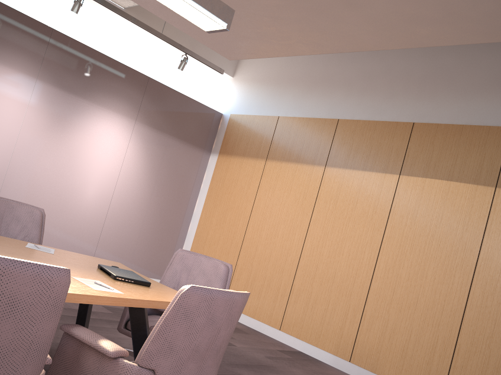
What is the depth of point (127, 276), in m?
3.06
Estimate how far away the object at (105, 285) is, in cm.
256.6
